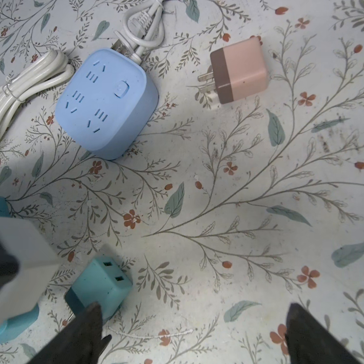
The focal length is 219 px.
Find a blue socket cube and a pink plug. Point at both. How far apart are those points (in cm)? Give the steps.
Blue socket cube: pixel (106, 101), depth ≈ 22.4 cm
Pink plug: pixel (239, 69), depth ≈ 19.0 cm
Gap in the image plane ≈ 13.0 cm
Depth gap = 22.4 - 19.0 = 3.4 cm
Total distance = √(gap in the image plane² + depth gap²) = √(13.0² + 3.4²) = 13.4 cm
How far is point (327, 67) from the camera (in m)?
0.194
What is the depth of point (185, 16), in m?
0.256
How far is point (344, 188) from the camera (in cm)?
17.2
